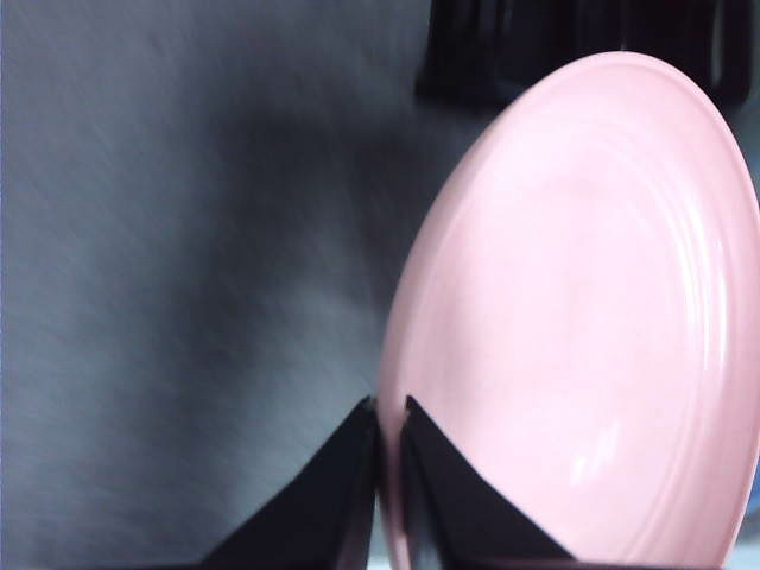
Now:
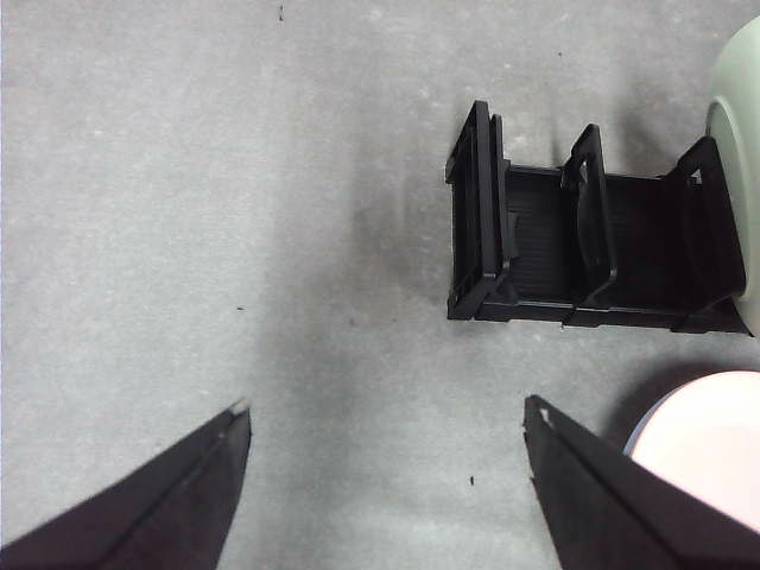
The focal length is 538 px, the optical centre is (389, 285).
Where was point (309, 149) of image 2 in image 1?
out of view
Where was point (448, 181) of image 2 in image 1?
out of view
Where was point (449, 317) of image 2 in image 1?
[412, 93]
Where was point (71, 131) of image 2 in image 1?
out of view
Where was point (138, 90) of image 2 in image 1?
out of view
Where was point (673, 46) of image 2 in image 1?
out of view
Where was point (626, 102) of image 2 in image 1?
out of view
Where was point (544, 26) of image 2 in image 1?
out of view
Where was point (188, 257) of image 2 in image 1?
out of view
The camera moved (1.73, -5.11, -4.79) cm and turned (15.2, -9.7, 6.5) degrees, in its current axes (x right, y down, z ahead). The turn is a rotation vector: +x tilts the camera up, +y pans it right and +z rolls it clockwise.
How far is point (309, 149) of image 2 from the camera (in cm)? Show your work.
Same point in image 1: out of view, so can't triangulate
Depth ≈ 40.1 cm
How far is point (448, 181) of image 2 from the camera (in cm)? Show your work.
Same point in image 1: out of view, so can't triangulate
Depth ≈ 40.3 cm
